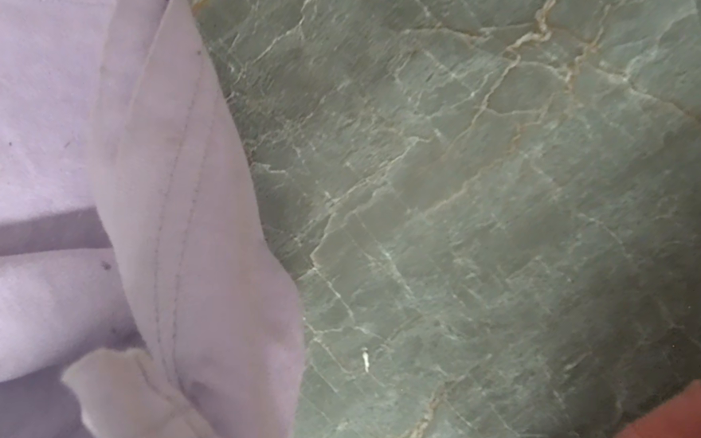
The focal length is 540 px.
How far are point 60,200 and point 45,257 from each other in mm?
21

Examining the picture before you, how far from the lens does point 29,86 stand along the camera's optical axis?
0.179m

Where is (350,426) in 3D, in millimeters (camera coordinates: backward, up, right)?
(-196, -70, -2)

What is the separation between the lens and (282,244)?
193mm

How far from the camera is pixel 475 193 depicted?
7.96 inches

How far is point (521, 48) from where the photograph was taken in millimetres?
205

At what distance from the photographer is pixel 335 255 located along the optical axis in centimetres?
19.6

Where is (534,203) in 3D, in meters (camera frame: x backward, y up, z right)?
(-0.204, 0.004, 0.059)

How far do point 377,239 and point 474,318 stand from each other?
0.042m

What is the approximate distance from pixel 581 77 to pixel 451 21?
0.153 feet

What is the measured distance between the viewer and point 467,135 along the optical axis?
202 millimetres

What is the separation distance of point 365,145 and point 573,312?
0.291ft

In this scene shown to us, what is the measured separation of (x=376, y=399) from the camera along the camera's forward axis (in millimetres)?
197

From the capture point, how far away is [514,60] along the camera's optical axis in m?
0.204

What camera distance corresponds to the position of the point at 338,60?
0.646ft

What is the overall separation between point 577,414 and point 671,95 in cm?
10.4

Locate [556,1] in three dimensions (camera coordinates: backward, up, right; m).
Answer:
(-0.206, 0.068, 0.065)
